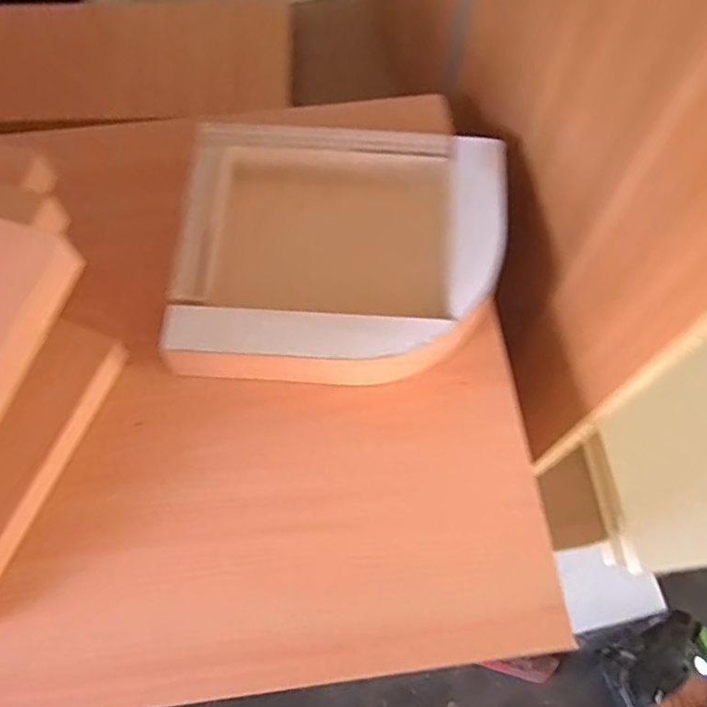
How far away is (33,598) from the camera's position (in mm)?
283

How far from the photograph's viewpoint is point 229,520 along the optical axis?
11.78 inches

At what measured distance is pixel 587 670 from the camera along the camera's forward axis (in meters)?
0.599

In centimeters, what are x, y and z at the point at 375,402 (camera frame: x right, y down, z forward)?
(1.2, 2.8, 32.2)

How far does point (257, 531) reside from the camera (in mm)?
298

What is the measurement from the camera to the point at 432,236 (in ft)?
1.241

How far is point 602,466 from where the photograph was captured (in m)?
0.508

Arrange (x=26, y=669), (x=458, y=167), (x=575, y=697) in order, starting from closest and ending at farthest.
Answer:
1. (x=26, y=669)
2. (x=458, y=167)
3. (x=575, y=697)

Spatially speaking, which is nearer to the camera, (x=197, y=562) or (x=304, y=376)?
(x=197, y=562)

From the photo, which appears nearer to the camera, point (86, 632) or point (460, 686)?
point (86, 632)

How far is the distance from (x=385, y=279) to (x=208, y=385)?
0.425 ft

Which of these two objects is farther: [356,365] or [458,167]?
[458,167]

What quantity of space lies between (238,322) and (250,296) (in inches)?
1.48

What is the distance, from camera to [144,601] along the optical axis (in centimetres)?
28.3

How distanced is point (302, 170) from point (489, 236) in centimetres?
11.5

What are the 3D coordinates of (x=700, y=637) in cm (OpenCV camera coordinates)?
(35.0, 28.8, 58.3)

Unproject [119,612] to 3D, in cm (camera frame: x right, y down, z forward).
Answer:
(-11.4, 12.6, 28.1)

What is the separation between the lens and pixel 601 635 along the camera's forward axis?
2.006ft

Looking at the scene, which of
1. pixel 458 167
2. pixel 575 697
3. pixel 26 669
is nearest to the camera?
pixel 26 669

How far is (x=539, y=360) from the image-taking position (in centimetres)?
39.7

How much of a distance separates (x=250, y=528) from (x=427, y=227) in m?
0.208

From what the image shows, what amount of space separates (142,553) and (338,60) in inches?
22.66
